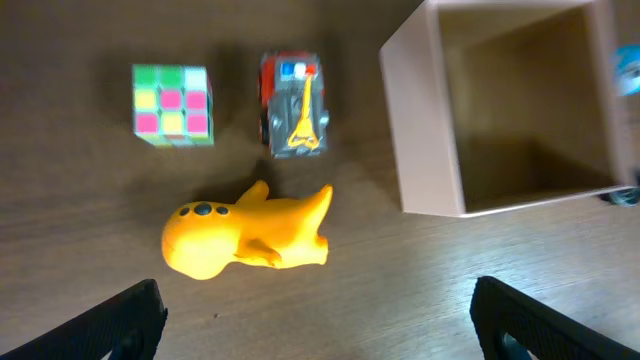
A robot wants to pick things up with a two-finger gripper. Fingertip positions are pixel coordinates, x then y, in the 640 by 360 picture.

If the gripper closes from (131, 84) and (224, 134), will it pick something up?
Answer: Yes

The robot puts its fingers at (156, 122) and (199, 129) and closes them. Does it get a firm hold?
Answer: No

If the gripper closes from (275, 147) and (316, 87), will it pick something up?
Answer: No

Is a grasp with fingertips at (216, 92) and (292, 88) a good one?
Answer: No

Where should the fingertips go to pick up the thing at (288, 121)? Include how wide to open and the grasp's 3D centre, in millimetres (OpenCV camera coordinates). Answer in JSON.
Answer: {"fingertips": [[256, 103], [334, 108]], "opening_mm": 71, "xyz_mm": [-23, -68, 293]}

